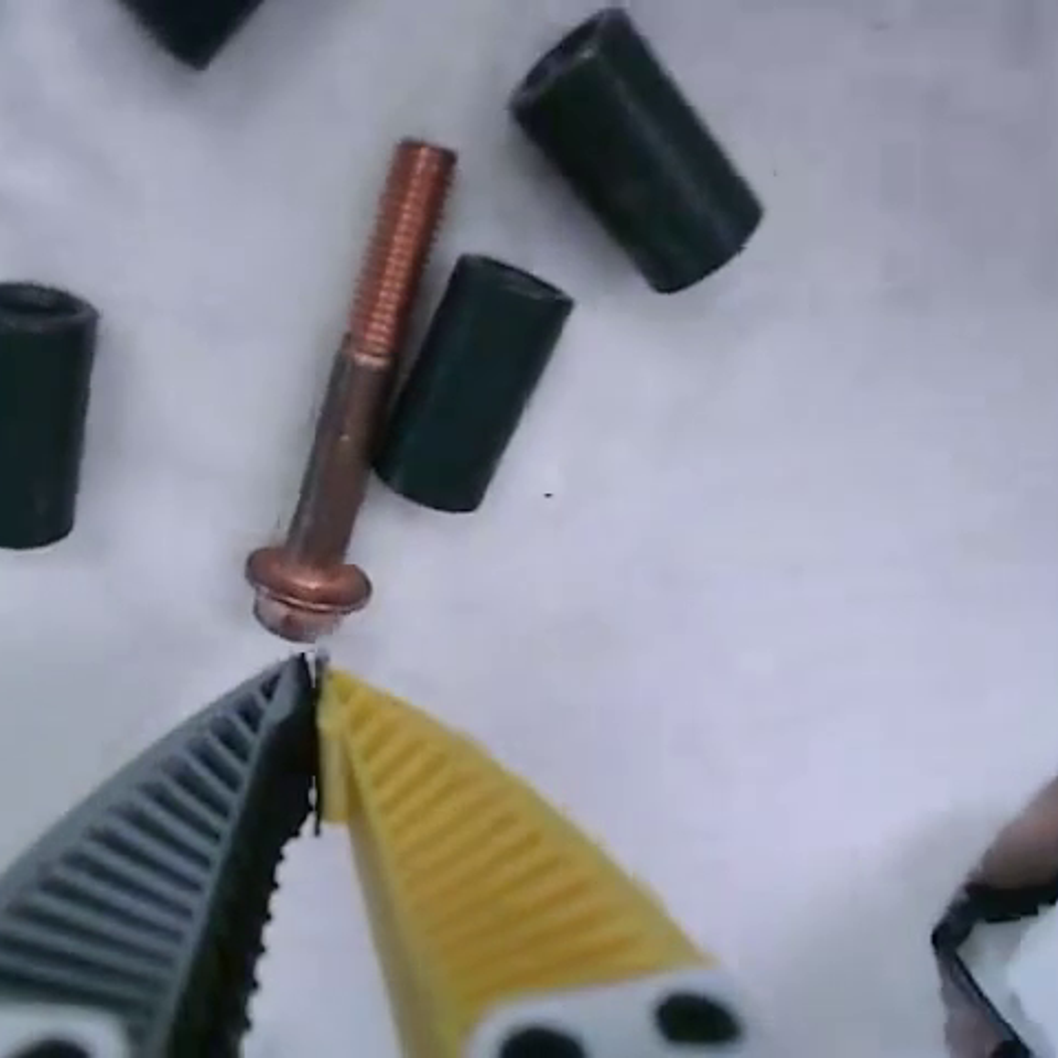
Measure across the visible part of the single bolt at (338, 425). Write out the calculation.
Actual size: about 7.9 cm
Edges: (296, 639), (394, 148)
Apparent size = sqrt((394 - 296)^2 + (639 - 148)^2) = 501 px
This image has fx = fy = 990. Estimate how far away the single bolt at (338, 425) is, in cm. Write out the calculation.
Depth = focal length * actual size / apparent size = 990 * 7.9 / 501 = 15.6 cm
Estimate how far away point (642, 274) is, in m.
0.142
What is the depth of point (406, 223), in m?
0.143
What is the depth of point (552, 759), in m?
0.197
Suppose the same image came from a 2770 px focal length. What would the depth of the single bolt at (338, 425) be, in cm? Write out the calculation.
Depth = focal length * actual size / apparent size = 2770 * 7.9 / 501 = 43.7 cm
